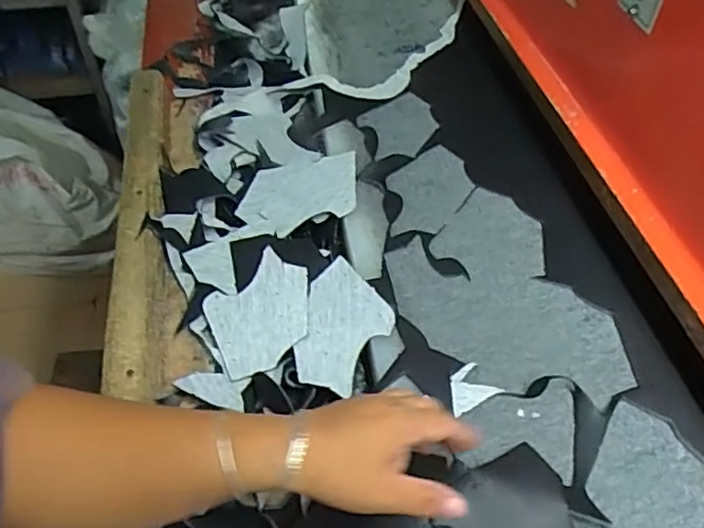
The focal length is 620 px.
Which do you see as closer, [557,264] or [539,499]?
[539,499]

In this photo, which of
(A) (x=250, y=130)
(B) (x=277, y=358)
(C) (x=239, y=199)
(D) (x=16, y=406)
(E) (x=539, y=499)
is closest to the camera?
(D) (x=16, y=406)

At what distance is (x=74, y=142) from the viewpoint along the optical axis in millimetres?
1542

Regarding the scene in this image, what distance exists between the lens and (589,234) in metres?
0.794

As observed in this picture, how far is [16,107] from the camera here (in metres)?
1.558

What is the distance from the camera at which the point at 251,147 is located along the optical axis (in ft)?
2.388

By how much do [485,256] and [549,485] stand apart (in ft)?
0.787

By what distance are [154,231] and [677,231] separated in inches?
19.31

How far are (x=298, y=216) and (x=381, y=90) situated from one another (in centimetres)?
24.4

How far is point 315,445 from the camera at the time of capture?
388 millimetres

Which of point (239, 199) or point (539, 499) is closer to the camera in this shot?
point (539, 499)

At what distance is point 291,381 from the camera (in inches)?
21.76

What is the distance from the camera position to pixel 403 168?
714 millimetres

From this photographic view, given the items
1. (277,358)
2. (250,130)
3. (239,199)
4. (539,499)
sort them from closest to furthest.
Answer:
1. (539,499)
2. (277,358)
3. (239,199)
4. (250,130)

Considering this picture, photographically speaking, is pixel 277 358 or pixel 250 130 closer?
pixel 277 358

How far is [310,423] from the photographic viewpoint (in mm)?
404

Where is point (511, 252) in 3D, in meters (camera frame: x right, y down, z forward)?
(0.165, -0.012, 0.638)

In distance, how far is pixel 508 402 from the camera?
0.522 m

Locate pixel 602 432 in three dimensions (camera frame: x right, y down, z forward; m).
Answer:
(0.204, 0.137, 0.502)

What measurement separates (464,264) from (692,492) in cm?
27.8

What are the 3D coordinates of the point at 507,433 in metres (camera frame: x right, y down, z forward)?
(0.127, 0.138, 0.504)

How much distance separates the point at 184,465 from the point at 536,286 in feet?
1.243

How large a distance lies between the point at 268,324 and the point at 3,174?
1.135 m
